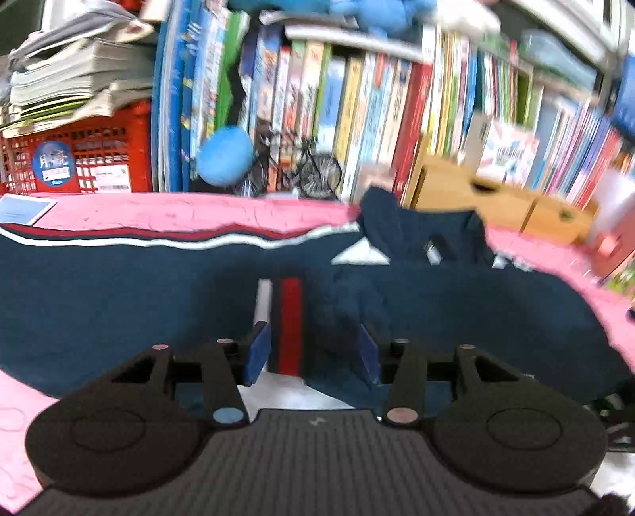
### how far away is the bookshelf at (x=357, y=107) from the pink bed cover at (x=179, y=210)
I need it in centimetres. No need to be exact.
Roughly 26 centimetres

### how far the blue ball at (x=226, y=155) from the red crate at (x=79, y=159)
I need it in centimetres. No need to be exact.
Roughly 24 centimetres

### Give me the range from the camera to the red crate at (x=79, y=159). I need it in centimetres. No need to be exact.
Roughly 30 centimetres

### Please estimate how far pixel (x=168, y=236) lies from pixel (x=451, y=220). I need it in centimetres. No need to be exact.
Roughly 31 centimetres

### Length of the straight line joining pixel (x=207, y=290) and pixel (x=488, y=362)? I need it in centimetres. No need to be exact.
Roughly 20 centimetres

